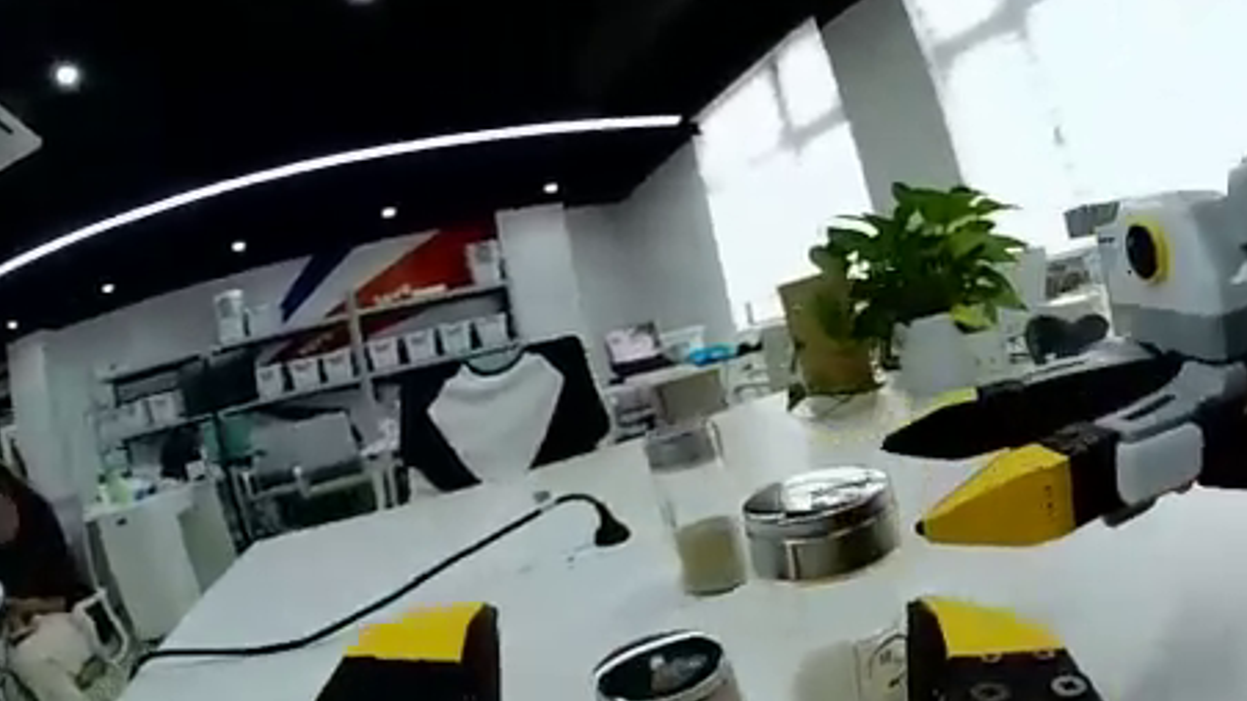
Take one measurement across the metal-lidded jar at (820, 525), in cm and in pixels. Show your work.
Actual span: about 4.9 cm
Edges: (746, 536), (894, 515)
Apparent span = sqrt((894 - 746)^2 + (536 - 515)^2) = 149 px
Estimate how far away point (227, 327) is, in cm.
374.4
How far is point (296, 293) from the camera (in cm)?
433.5
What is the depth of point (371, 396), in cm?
432.9
